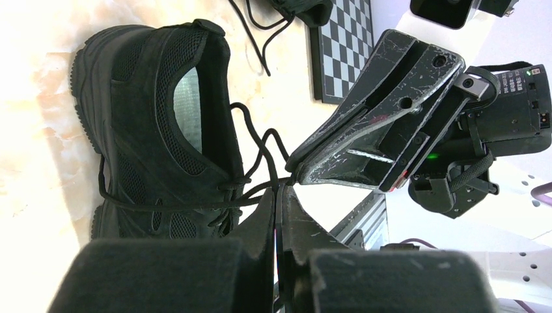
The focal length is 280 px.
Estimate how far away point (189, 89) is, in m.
0.229
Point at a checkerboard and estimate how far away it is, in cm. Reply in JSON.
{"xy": [342, 40], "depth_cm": 56.3}
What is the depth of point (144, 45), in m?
0.179
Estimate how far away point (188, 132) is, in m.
0.239
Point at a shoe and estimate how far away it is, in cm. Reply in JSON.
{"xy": [150, 84], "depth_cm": 17.4}
